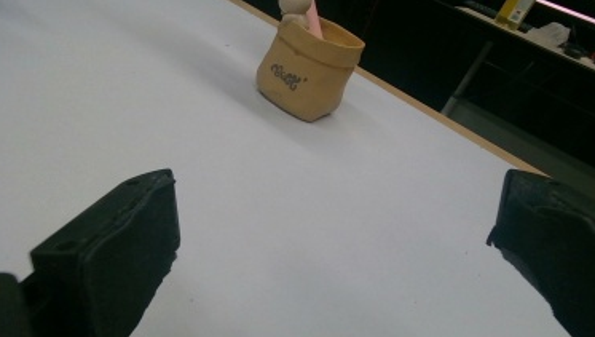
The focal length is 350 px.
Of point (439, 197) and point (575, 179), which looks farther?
point (575, 179)

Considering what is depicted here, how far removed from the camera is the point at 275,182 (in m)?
0.240

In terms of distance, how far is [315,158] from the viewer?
27.9 cm

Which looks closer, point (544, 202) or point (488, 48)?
point (544, 202)

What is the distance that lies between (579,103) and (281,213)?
5.536 ft

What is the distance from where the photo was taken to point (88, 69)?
27.7cm

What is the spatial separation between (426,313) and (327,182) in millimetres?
109

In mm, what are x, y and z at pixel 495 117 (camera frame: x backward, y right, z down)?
(-1566, 916, -237)

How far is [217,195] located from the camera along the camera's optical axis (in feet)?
0.702

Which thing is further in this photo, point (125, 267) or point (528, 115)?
point (528, 115)

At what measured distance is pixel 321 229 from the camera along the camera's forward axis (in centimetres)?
21.8

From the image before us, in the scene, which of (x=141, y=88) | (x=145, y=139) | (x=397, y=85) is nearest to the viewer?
(x=145, y=139)

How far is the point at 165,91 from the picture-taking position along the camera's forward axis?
28.7 centimetres

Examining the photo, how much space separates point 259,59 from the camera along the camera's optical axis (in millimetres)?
407

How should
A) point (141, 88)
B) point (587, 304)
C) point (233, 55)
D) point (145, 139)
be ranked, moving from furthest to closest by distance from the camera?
point (233, 55) → point (141, 88) → point (145, 139) → point (587, 304)

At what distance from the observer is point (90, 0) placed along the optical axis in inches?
15.15

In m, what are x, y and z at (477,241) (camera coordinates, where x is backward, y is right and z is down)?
(-0.258, 0.136, 0.055)

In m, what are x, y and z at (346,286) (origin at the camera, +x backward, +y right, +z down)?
(-0.190, 0.027, 0.064)

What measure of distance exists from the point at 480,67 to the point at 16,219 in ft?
5.666

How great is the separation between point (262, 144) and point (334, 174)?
0.061 metres

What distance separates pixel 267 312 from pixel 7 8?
1.162 ft

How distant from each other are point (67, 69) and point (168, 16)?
0.636ft

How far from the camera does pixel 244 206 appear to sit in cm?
21.4
